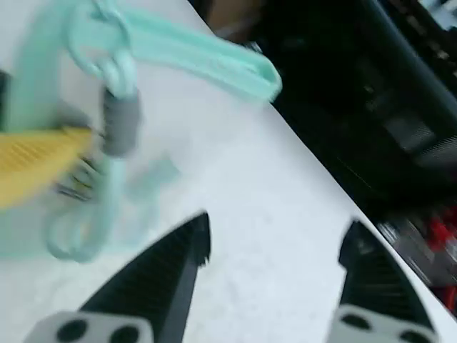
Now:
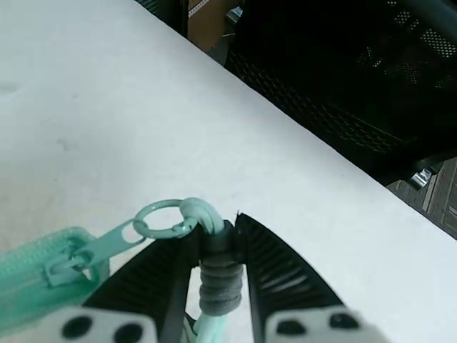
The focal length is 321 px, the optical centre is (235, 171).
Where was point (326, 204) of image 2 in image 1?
[333, 249]
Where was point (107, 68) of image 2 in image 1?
[199, 83]
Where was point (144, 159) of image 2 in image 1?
[208, 157]
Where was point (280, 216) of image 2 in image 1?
[297, 242]
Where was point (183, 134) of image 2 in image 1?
[240, 151]
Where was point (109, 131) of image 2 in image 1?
[189, 126]
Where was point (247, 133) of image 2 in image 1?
[285, 170]
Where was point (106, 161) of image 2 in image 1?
[181, 146]
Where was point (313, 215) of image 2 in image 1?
[321, 253]
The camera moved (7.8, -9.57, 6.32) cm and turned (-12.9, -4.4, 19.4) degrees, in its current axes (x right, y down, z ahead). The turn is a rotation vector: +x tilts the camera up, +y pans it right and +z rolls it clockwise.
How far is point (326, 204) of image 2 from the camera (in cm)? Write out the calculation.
In image 1: (333, 249)
Lens distortion: small
With the camera's turn undone = (333, 249) rotated by (12.9, 4.4, -19.4) degrees = (367, 136)
Parallax in y = 136 − 204 = -68 px
Pixels from centre = 136 − 171 = -35 px
Depth = (focal length × move down − pixels from centre × move ahead) / parallax = (321 × (-9.57) − (-35) × 6.32) / (-68) = (-3071.97 − (-221.2)) / (-68) = -2850.77 / (-68) = 41.9 cm
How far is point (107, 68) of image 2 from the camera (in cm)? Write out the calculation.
In image 1: (199, 83)
Lens distortion: small
With the camera's turn undone = (199, 83) rotated by (12.9, 4.4, -19.4) degrees = (179, 16)
Parallax in x = 179 − 107 = 72 px
Pixels from centre = 179 − 235 = -56 px
Depth = (focal length × move right − pixels from centre × move ahead) / parallax = (321 × 7.8 − (-56) × 6.32) / 72 = (2503.8 − (-353.92)) / 72 = 2857.72 / 72 = 39.7 cm
